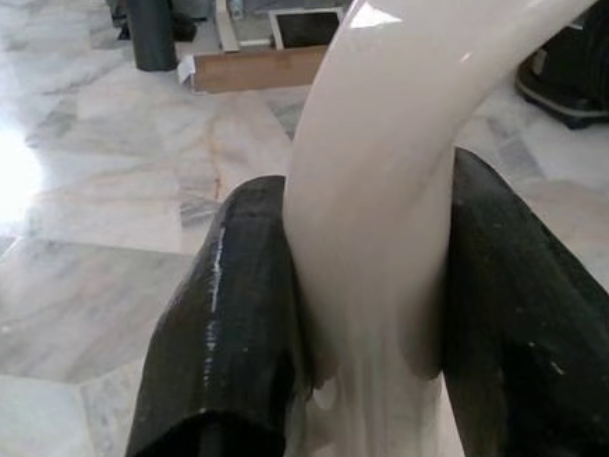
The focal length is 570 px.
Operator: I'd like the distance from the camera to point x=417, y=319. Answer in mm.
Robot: 71mm
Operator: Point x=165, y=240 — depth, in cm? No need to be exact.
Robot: 107cm
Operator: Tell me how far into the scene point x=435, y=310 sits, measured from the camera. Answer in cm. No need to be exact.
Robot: 7cm
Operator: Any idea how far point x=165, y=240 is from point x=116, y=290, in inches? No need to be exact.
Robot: 6in
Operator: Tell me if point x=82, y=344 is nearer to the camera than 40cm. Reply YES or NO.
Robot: NO
